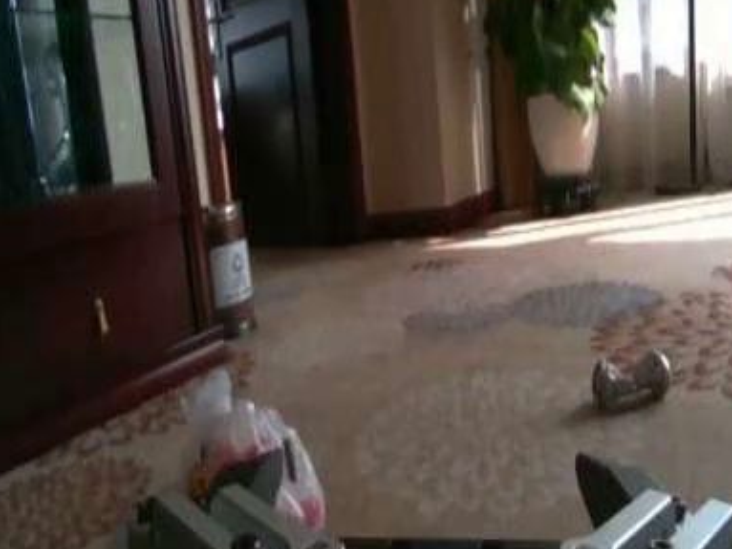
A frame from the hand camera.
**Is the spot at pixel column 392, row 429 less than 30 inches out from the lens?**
Nope.

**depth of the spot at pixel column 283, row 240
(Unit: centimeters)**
310.7 centimeters.

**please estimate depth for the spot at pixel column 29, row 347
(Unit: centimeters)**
116.2 centimeters.

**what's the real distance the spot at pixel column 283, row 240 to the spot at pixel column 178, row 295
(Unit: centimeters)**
170.0 centimeters.

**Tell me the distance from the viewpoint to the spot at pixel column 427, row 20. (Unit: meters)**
2.639 meters.

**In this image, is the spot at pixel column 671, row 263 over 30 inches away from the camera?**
Yep.

